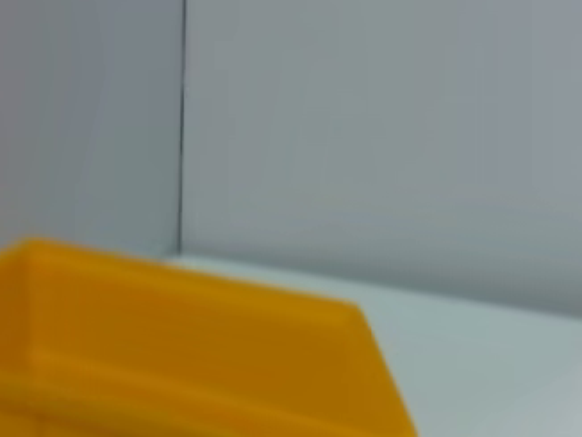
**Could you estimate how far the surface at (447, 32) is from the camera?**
83.1 cm

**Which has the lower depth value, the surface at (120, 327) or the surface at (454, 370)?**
The surface at (120, 327)

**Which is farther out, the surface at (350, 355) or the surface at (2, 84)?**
The surface at (2, 84)

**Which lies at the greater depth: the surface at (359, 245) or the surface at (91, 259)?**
The surface at (359, 245)

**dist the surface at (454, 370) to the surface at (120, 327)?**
27.2 cm

